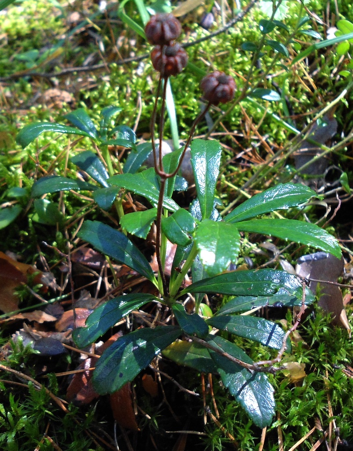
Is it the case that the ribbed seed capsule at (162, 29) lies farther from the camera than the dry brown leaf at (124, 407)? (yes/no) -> No.
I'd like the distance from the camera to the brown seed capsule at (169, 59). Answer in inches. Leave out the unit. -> 3.9
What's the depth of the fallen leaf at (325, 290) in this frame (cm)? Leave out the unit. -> 14.4
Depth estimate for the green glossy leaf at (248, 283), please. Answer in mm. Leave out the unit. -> 114
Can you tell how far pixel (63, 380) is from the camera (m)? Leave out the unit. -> 0.130
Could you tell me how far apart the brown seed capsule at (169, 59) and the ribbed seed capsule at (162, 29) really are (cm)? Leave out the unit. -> 0.6
